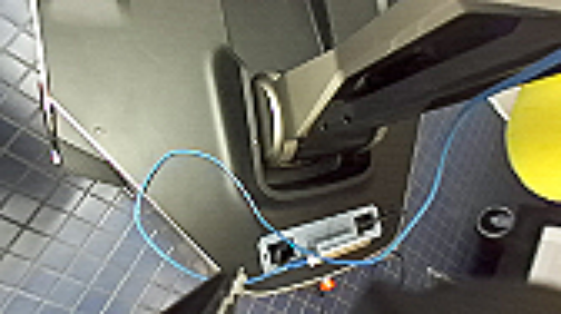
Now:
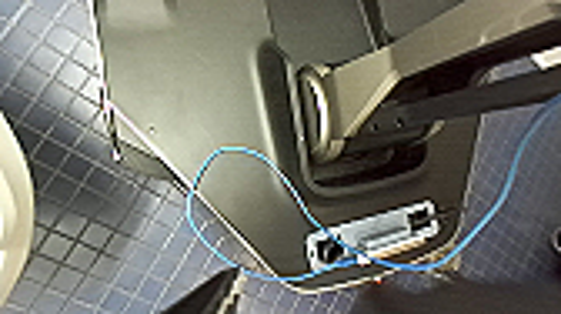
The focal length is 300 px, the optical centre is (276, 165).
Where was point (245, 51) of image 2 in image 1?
[201, 56]
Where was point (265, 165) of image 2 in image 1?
[218, 168]
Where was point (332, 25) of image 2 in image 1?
[286, 36]
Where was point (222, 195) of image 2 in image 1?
[173, 199]
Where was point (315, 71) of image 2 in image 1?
[268, 77]
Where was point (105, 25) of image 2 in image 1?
[48, 17]
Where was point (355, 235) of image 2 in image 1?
[305, 238]
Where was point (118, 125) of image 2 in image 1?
[60, 124]
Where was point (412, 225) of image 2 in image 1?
[358, 228]
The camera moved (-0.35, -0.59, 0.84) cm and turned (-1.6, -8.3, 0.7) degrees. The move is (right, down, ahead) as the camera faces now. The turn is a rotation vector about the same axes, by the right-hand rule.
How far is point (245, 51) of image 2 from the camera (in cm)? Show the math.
In image 1: (201, 56)
Lens distortion: small
Without the rotation = (201, 56) rotated by (1.6, 8.3, -0.7) degrees = (244, 50)
Shift in x = 244 − 245 = -1 px, too small to triangulate
Depth ≈ 40.6 cm
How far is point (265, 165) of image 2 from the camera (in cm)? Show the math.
In image 1: (218, 168)
Lens distortion: small
Without the rotation = (218, 168) rotated by (1.6, 8.3, -0.7) degrees = (262, 160)
Shift in y = 160 − 165 = -5 px, too small to triangulate
Depth ≈ 40.0 cm
